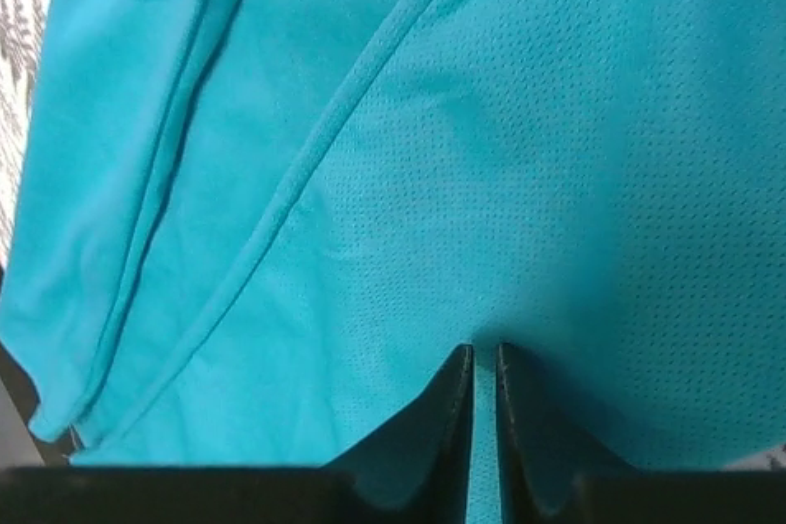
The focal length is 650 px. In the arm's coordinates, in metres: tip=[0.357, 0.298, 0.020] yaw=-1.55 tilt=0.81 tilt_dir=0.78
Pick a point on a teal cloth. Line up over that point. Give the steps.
Teal cloth: pixel (666, 131)
Spot straight below the gripper: (484, 357)
Offset right in the image ≈ 0.041 m
Offset up in the image ≈ 0.054 m
Image right, in the arm's axes = (cos(yaw), sin(yaw)) = (cos(-1.55), sin(-1.55)) = (0.021, -1.000)
Image up, in the arm's axes = (-sin(yaw), cos(yaw)) = (1.000, 0.021)
Move = offset right × image right + offset up × image up = 0.041 × (0.021, -1.000) + 0.054 × (1.000, 0.021) = (0.055, -0.040) m
Target = tip + move = (0.357, 0.298) + (0.055, -0.040) = (0.412, 0.258) m
Distance to move = √(0.055² + (-0.040)²) = 0.068 m
Lined up to begin with (within 0.02 m)? 0.068 ≥ 0.02, so no
